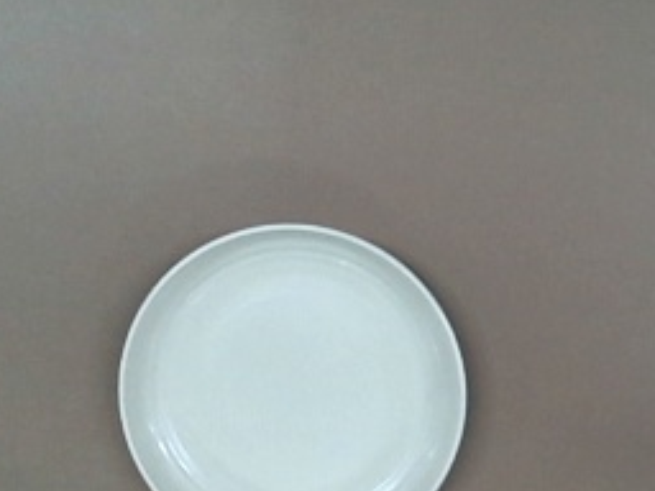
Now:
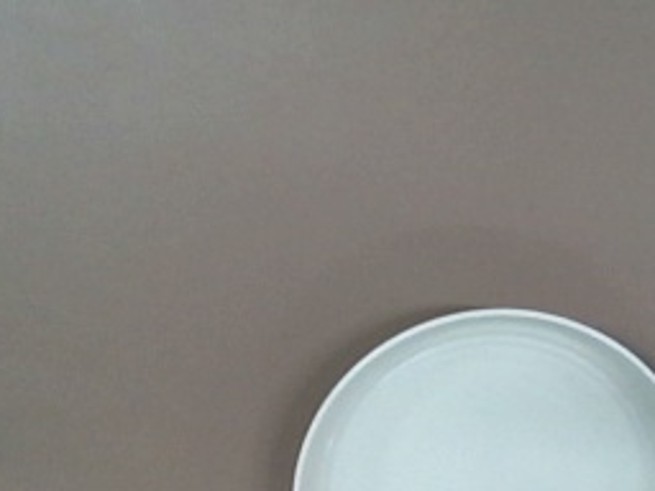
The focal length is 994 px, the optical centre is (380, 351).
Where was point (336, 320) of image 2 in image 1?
[151, 248]
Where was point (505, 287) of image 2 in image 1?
[290, 211]
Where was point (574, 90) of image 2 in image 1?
[332, 40]
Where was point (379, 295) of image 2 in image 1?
[186, 224]
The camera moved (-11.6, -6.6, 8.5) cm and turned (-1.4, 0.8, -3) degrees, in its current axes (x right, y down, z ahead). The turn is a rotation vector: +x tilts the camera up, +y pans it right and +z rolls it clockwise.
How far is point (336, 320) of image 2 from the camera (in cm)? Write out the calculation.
Match in image 1: (151, 248)
Lens distortion: small
With the camera's turn undone = (151, 248) rotated by (1.4, -0.8, 3) degrees = (142, 211)
Parallax in x = 142 − 336 = -194 px
Pixels from centre = 142 − 380 = -238 px
Depth = (focal length × move right − pixels from centre × move ahead) / parallax = (994 × (-11.6) − (-238) × 8.5) / (-194) = (-11530.4 − (-2023)) / (-194) = -9507.4 / (-194) = 49.0 cm
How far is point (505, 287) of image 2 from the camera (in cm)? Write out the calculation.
Match in image 1: (290, 211)
Lens distortion: small
With the camera's turn undone = (290, 211) rotated by (1.4, -0.8, 3) degrees = (284, 181)
Parallax in x = 284 − 505 = -221 px
Pixels from centre = 284 − 380 = -96 px
Depth = (focal length × move right − pixels from centre × move ahead) / parallax = (994 × (-11.6) − (-96) × 8.5) / (-221) = (-11530.4 − (-816)) / (-221) = -10714.4 / (-221) = 48.5 cm
